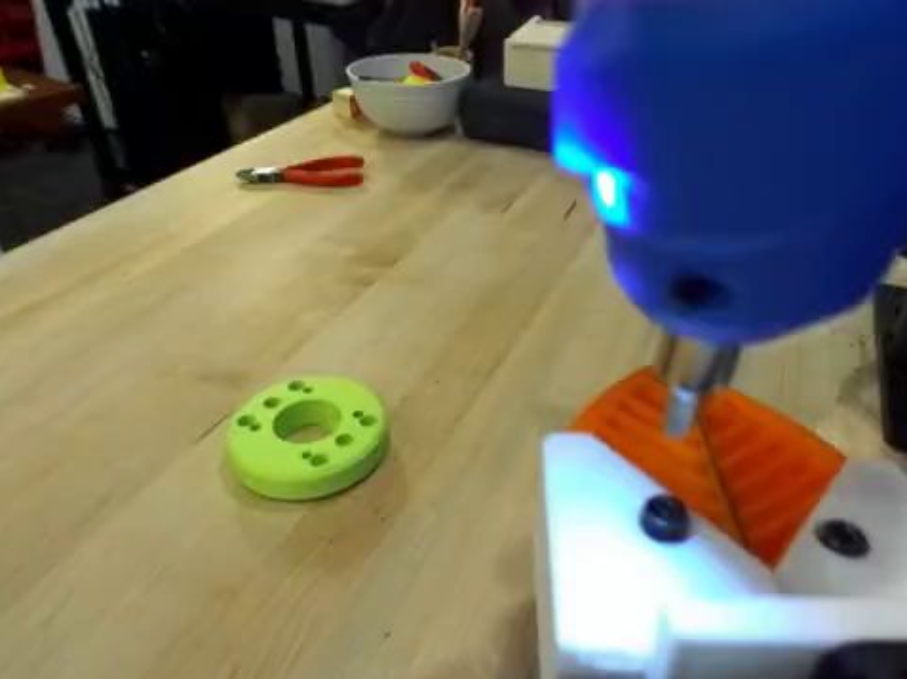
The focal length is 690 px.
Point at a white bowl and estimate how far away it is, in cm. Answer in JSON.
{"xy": [409, 88], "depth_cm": 79.7}
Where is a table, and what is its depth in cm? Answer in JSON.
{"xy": [192, 286], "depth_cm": 55.4}
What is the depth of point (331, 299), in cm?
54.1
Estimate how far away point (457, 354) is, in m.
0.484
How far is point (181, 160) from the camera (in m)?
2.599
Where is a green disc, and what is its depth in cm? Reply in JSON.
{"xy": [307, 438], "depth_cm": 40.8}
